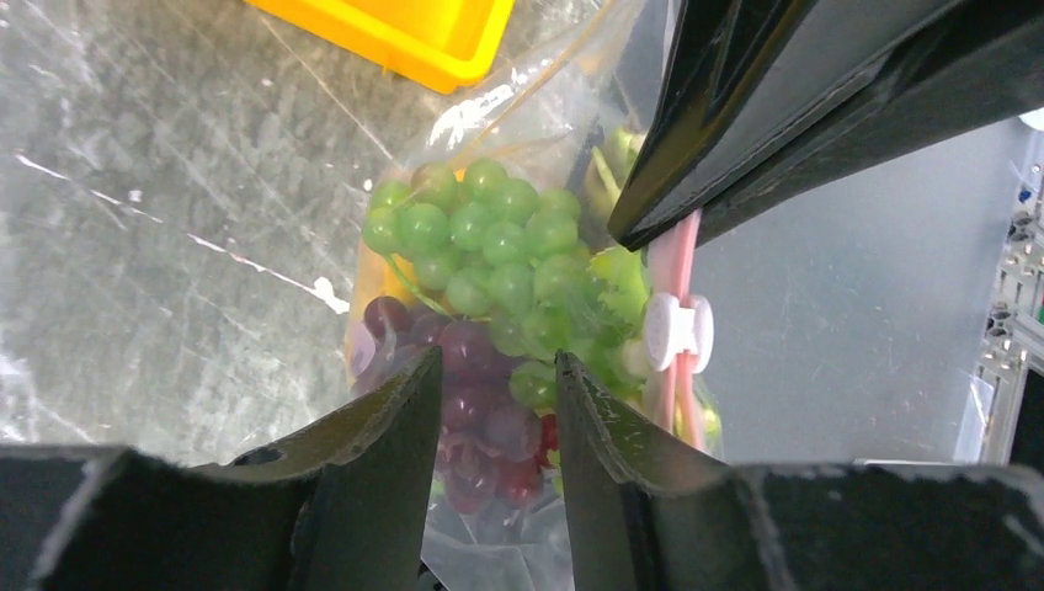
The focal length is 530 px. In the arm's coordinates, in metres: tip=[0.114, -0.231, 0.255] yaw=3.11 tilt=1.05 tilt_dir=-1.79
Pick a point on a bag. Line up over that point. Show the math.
Bag: pixel (454, 265)
Going straight down, the gripper lands at: (486, 361)
Error right in the image: about -0.009 m
Error up in the image: about 0.031 m
Image right, in the arm's axes = (cos(yaw), sin(yaw)) = (cos(3.11), sin(3.11)) = (-1.000, 0.032)
Image up, in the arm's axes = (-sin(yaw), cos(yaw)) = (-0.032, -1.000)
Move = error right * image right + error up * image up = -0.009 * (-1.000, 0.032) + 0.031 * (-0.032, -1.000) = (0.008, -0.031) m
Goal = tip + move = (0.114, -0.231) + (0.008, -0.031) = (0.122, -0.262) m
Length of the move = sqrt(0.008^2 + (-0.031)^2) = 0.032 m
Lined up to begin with (within 0.02 m)? 0.032 >= 0.02, so no
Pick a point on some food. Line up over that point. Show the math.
Food: pixel (520, 296)
Going straight down, the gripper lands at: (486, 361)
Error right in the image: about 0.006 m
Error up in the image: about 0.019 m
Image right, in the arm's axes = (cos(yaw), sin(yaw)) = (cos(3.11), sin(3.11)) = (-1.000, 0.032)
Image up, in the arm's axes = (-sin(yaw), cos(yaw)) = (-0.032, -1.000)
Move = error right * image right + error up * image up = 0.006 * (-1.000, 0.032) + 0.019 * (-0.032, -1.000) = (-0.007, -0.019) m
Goal = tip + move = (0.114, -0.231) + (-0.007, -0.019) = (0.107, -0.250) m
Length of the move = sqrt((-0.007)^2 + (-0.019)^2) = 0.02025 m
Lined up to begin with (within 0.02 m)? 0.02025 >= 0.02, so no
